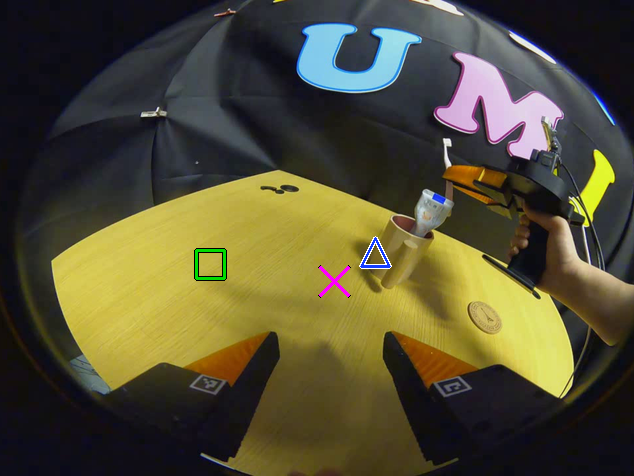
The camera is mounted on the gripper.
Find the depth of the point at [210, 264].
27.3 centimetres
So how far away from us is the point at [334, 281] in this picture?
29.7 centimetres
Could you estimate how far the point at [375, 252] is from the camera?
33.1 centimetres
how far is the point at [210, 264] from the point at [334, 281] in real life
18.3 centimetres
